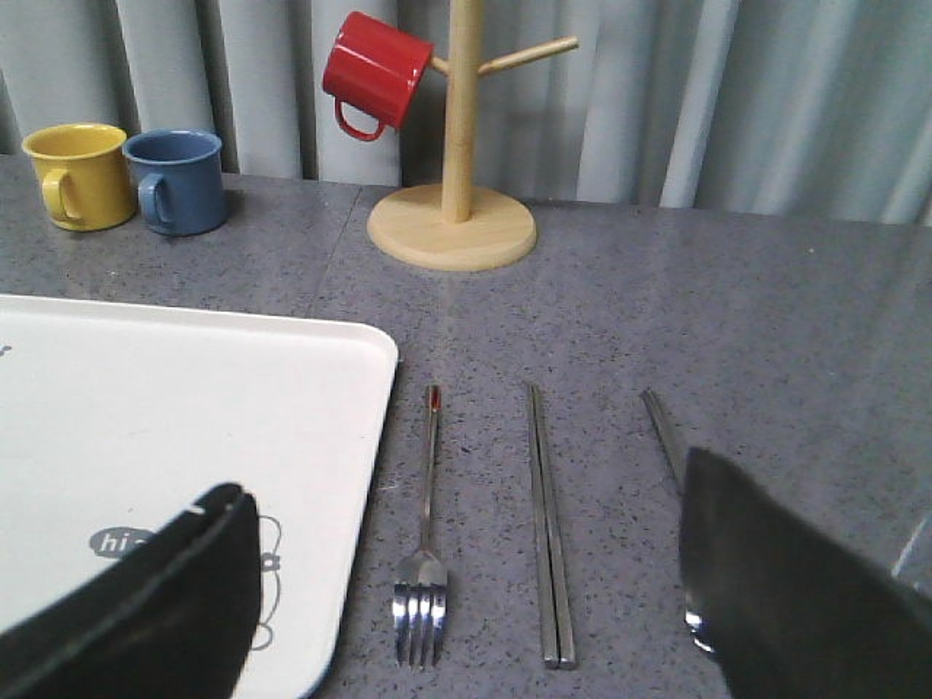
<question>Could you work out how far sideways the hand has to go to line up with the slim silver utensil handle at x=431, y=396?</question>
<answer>24 millimetres to the left.</answer>
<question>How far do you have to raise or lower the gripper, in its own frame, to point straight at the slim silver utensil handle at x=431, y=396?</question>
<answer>123 millimetres down.</answer>
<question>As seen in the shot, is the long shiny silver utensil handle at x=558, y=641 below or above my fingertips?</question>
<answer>Below.</answer>
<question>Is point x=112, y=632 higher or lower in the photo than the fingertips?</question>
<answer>Lower.</answer>
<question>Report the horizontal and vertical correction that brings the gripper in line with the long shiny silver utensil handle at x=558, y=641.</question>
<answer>38 millimetres to the right, 167 millimetres down.</answer>
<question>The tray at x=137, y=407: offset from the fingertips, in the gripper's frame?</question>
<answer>194 millimetres to the left, 118 millimetres down, 280 millimetres forward.</answer>
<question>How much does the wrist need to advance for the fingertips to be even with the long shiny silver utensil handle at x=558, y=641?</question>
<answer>152 millimetres.</answer>
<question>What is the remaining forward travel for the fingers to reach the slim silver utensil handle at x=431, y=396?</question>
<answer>305 millimetres.</answer>
